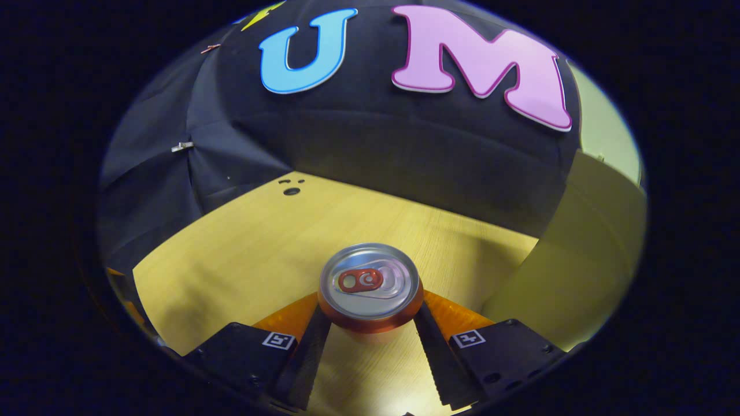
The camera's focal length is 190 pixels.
Pixel 281,151 sits 58.3 cm from the camera.
The picture puts pixel 416,100 at a depth of 28.3 cm.
As the crow flies, pixel 439,244 to pixel 458,204 is 14.5 cm.
Pixel 439,244 lies at roughly 36.6 cm from the camera.
The distance from the camera to pixel 347,207 is 47.8 cm.
Measured in 3D, the distance from pixel 347,207 to pixel 281,151 is 37.0 cm.
